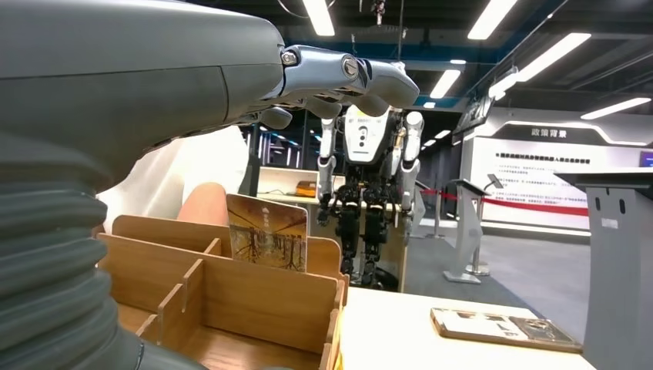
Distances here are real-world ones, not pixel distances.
[request] I want to know how far the point at (289, 318) is from the point at (331, 258). Answer in a sentence.
[reply] The point at (331, 258) lies at a distance from the point at (289, 318) of about 5.2 cm.
[request] How far from the camera would you say the point at (432, 53) is? Answer in a sentence.
[reply] The point at (432, 53) is at a depth of 445.3 cm.
[request] For this image, determine the depth of the point at (226, 283). Answer in a sentence.
[reply] Looking through the camera, the point at (226, 283) is about 23.0 cm away.
[request] What's the range from the camera to the point at (310, 322)? Answer in a sentence.
[reply] The distance between the camera and the point at (310, 322) comes out to 21.5 cm.
[request] The point at (331, 258) — depth? Answer in a sentence.
[reply] The point at (331, 258) has a depth from the camera of 24.8 cm.
[request] What depth does the camera see the point at (367, 52) at? Answer in a sentence.
[reply] The point at (367, 52) is at a depth of 452.8 cm.
[request] How far back from the lens is the point at (289, 318)? Answer in a sentence.
[reply] The camera is separated from the point at (289, 318) by 21.9 cm.
